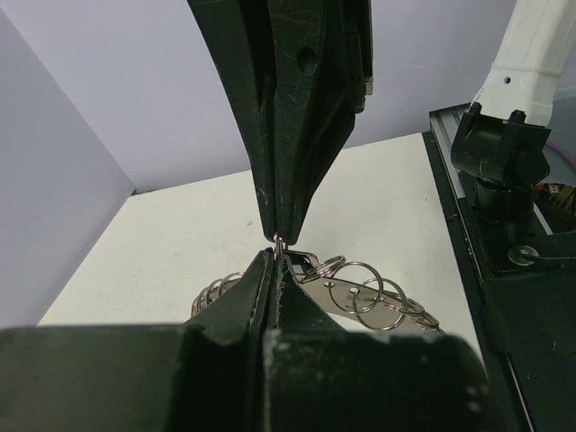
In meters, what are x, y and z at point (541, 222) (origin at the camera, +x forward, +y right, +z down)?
(0.433, 0.316, 0.003)

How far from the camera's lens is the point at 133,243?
721 mm

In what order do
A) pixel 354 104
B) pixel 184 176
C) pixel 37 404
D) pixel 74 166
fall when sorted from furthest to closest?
1. pixel 184 176
2. pixel 74 166
3. pixel 354 104
4. pixel 37 404

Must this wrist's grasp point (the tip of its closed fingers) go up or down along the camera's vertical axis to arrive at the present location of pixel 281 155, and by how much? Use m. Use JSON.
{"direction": "up", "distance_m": 0.045}

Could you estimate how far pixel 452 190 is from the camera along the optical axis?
528mm

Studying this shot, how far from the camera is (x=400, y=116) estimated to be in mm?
703

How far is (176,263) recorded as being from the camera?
62.4 cm

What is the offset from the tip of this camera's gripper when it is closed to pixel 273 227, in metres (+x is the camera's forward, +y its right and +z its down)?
(0.015, -0.001, -0.014)

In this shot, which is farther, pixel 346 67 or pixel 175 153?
pixel 175 153

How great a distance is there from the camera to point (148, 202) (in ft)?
2.73

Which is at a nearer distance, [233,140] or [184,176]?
[233,140]

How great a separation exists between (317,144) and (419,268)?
33.4cm

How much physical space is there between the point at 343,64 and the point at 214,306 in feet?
0.40

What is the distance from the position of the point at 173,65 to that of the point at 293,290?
714 mm

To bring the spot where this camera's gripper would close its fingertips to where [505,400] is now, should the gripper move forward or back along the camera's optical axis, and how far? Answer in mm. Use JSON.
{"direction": "forward", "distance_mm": 166}

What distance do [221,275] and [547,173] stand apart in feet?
1.48

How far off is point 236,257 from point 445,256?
1.033ft

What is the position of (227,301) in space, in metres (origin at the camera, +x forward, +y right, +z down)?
(0.092, -0.015, 0.021)

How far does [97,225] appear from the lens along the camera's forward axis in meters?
0.81

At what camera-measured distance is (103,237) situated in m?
0.78

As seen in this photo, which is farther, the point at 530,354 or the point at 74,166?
the point at 74,166

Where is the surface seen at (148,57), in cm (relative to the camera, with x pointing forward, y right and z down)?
(69.1, -27.0, -32.0)

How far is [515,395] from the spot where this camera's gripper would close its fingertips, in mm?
305

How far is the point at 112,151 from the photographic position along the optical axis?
864mm

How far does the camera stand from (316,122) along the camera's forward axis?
0.16 metres

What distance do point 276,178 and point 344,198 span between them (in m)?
0.46

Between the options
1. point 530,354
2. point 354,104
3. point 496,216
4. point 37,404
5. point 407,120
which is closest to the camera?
point 37,404
